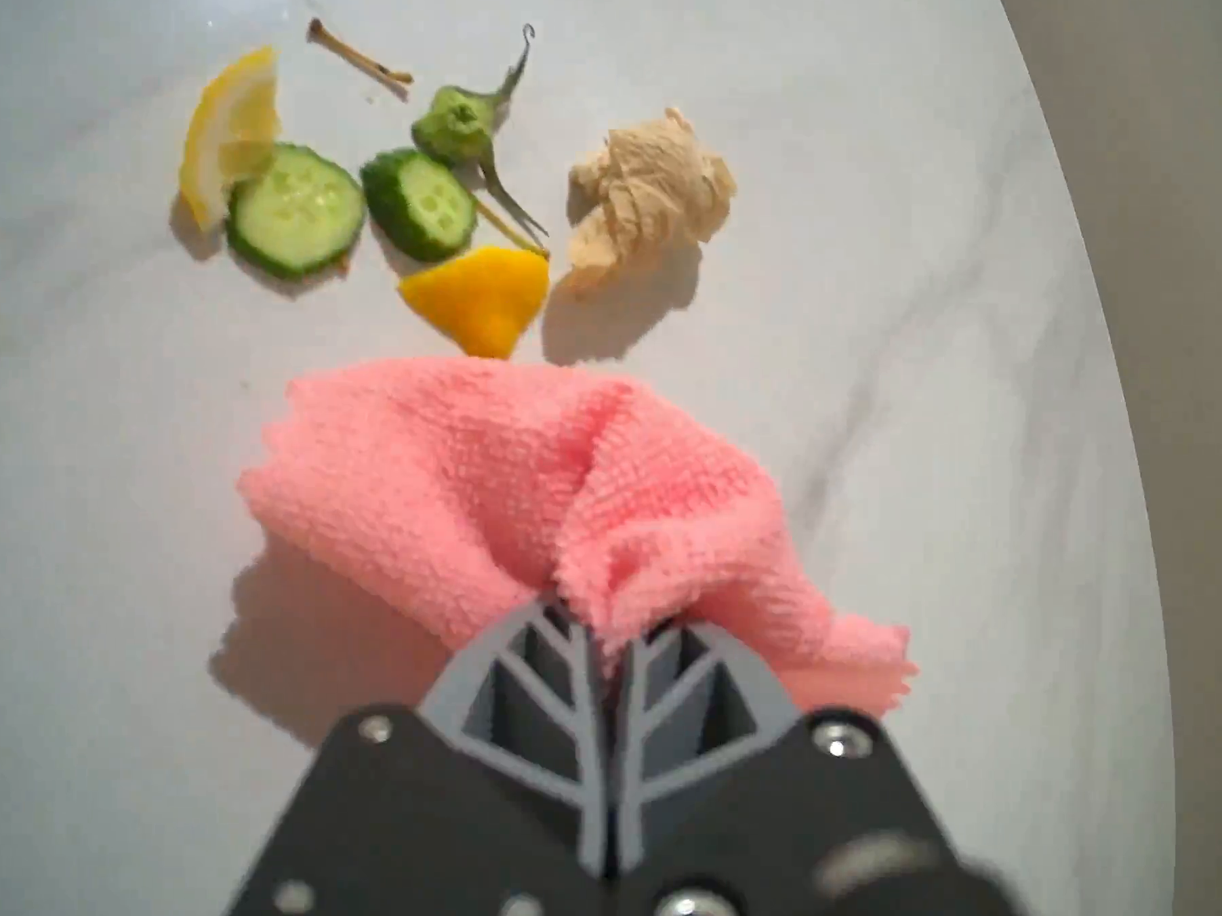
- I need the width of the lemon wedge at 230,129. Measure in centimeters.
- I'd put it at 1.7 cm.
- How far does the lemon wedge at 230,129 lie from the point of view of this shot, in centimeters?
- About 12.0 cm.
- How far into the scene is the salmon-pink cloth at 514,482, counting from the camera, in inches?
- Depth: 4.6 in.
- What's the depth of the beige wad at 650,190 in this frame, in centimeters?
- Estimated at 17.3 cm.
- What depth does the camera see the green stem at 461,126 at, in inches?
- Estimated at 6.3 in.
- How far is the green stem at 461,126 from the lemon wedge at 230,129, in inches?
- Roughly 2.3 in in a straight line.
